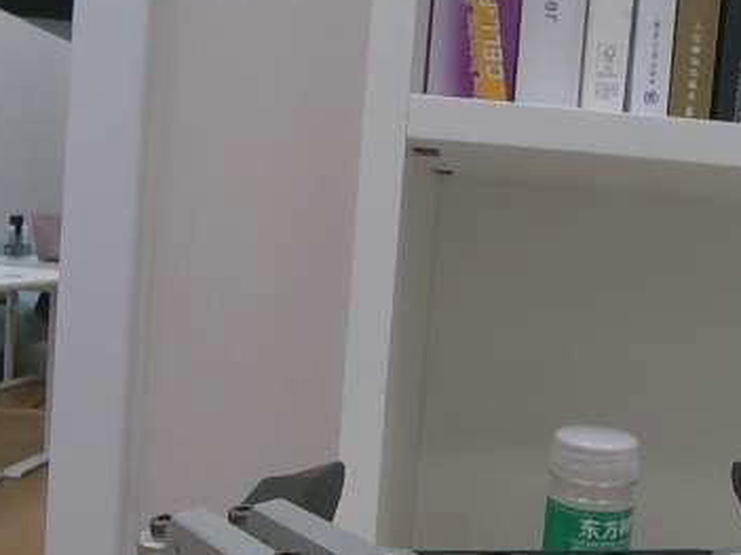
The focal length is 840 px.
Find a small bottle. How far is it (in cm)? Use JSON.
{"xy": [594, 490], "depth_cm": 36.7}
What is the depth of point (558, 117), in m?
0.34
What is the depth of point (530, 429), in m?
0.59
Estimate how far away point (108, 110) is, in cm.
57.2
